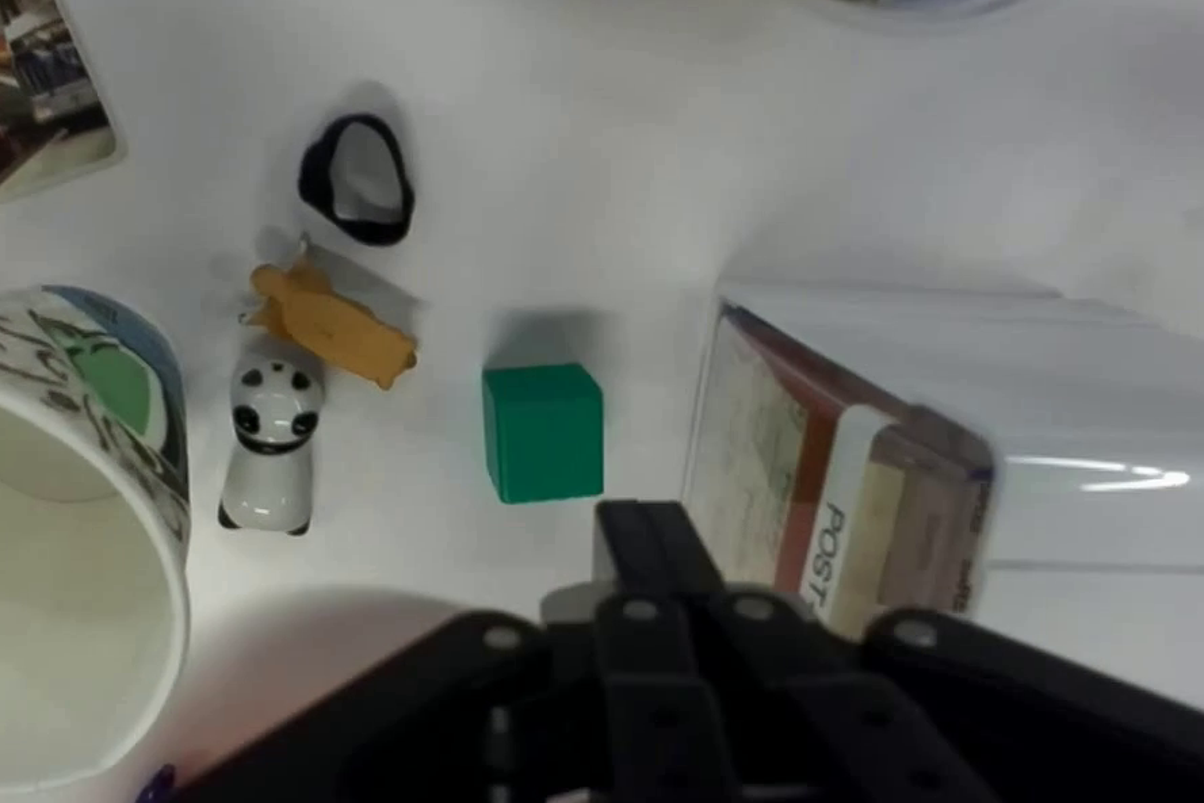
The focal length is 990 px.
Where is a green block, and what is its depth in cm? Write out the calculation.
Position in the image: (542, 400)
Endpoints: (541, 366), (548, 499)
Apparent size = sqrt((548 - 541)**2 + (499 - 366)**2) = 133 px
True size ~ 3.8 cm
Distance = focal length * true size / apparent size = 990 * 3.8 / 133 = 28.3 cm
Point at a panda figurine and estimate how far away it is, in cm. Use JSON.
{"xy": [276, 390], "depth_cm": 26.6}
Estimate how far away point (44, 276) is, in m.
0.27
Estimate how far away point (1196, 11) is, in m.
0.28
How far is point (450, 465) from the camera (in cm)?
30.0
